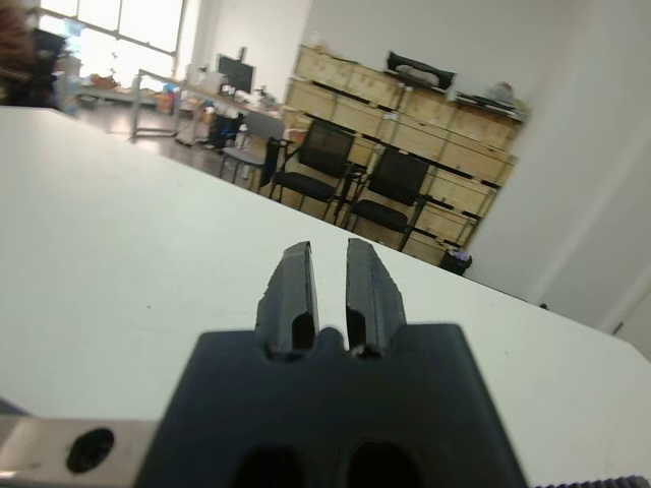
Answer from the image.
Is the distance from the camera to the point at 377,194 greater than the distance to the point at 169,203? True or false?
True

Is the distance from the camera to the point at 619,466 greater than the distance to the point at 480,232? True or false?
False

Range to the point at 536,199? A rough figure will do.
268 cm

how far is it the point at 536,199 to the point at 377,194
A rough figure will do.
140 cm

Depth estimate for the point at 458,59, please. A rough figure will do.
279 cm

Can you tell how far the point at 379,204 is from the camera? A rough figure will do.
272 cm

